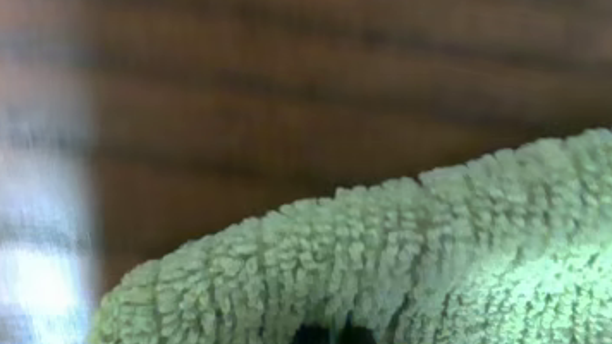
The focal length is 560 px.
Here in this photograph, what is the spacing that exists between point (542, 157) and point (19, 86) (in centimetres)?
8.0

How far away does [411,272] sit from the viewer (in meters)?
0.09

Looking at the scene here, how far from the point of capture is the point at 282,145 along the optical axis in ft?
0.28

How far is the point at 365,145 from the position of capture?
0.09m

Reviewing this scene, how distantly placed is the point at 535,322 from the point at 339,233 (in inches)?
1.56

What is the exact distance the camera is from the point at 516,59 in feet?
0.28

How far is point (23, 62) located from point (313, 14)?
0.04 meters

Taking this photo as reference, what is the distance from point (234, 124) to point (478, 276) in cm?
4.7

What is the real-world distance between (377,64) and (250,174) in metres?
0.03

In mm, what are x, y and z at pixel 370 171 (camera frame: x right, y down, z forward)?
(10, 0, 89)

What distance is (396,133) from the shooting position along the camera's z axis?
8.7cm

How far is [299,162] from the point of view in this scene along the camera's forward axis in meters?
0.09

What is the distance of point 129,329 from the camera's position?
9.1 cm

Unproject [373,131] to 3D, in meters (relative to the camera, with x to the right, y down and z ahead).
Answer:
(0.011, -0.006, 0.087)

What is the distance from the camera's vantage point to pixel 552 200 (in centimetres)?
9.0

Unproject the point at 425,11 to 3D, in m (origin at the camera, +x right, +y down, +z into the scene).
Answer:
(0.018, -0.024, 0.082)

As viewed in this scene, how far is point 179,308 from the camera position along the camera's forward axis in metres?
0.09
